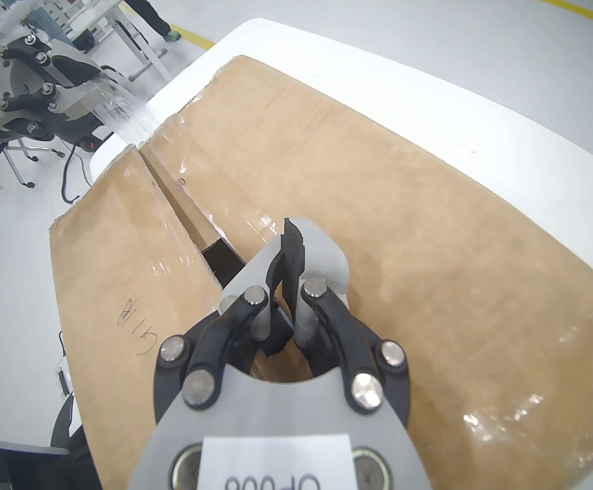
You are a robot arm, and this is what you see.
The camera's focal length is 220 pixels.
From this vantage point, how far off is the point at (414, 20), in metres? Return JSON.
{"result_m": 1.187}
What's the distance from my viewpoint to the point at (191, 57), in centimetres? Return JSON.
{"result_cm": 176.7}
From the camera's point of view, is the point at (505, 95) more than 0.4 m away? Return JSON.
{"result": true}
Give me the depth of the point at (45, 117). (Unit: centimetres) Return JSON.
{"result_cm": 16.8}
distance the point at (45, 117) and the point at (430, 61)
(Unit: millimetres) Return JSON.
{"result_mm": 1540}
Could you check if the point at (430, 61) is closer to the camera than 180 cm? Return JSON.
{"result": true}
